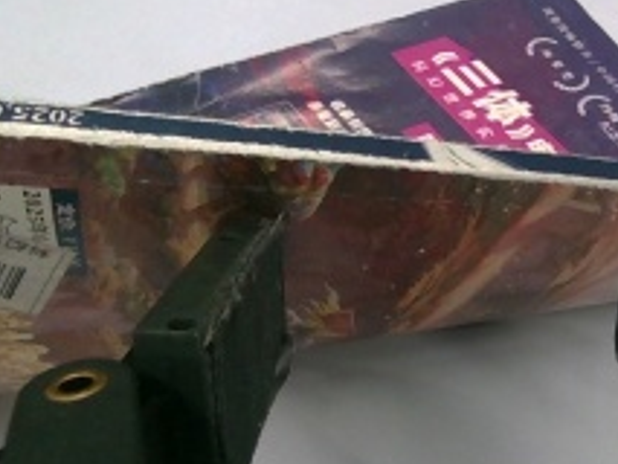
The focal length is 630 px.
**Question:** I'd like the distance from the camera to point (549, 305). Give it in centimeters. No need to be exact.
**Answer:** Depth: 14 centimeters.

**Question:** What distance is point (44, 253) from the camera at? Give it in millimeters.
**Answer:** About 94 millimeters from the camera.

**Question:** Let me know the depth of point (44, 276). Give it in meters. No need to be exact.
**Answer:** Depth: 0.10 meters.

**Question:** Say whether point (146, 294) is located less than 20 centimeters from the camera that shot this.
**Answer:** Yes

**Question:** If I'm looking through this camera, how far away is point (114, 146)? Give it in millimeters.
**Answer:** It's 80 millimeters away.

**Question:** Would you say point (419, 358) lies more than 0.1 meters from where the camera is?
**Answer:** Yes

